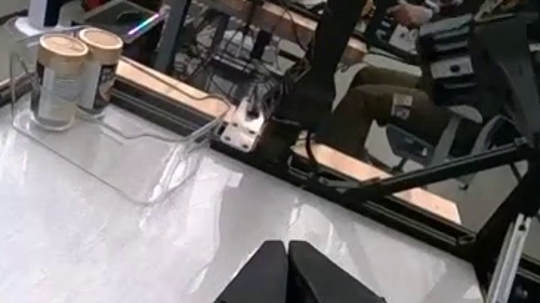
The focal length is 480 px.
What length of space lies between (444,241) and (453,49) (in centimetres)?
54.1

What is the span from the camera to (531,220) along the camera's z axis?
0.727 m

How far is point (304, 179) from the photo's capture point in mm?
756

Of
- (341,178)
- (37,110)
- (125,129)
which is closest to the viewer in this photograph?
(37,110)

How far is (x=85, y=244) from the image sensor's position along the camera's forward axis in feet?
1.633

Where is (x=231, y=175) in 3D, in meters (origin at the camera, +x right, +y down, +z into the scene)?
(-0.058, 0.036, 0.714)

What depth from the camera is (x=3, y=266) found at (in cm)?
43.7

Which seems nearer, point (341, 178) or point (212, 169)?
point (212, 169)

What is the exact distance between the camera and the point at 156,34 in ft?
6.840

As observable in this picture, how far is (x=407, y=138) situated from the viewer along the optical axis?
89.99 inches

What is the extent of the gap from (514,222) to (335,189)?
26.7 cm

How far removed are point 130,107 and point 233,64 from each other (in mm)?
2092

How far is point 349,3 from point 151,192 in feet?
1.161

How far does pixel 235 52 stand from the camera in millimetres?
2882

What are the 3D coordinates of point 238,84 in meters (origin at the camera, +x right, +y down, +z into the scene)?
(-0.185, -0.384, 2.816)

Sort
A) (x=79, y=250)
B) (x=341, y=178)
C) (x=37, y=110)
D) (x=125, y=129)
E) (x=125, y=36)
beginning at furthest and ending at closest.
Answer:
(x=125, y=36) → (x=341, y=178) → (x=125, y=129) → (x=37, y=110) → (x=79, y=250)

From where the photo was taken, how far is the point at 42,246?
47.4cm

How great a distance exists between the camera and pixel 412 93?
2.132 metres

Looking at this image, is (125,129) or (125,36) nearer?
(125,129)

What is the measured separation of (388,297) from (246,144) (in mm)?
315

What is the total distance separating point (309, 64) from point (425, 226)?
325mm

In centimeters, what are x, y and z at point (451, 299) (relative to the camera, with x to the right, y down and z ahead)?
(25.3, 20.6, 66.7)

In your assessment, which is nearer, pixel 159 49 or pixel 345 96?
pixel 159 49
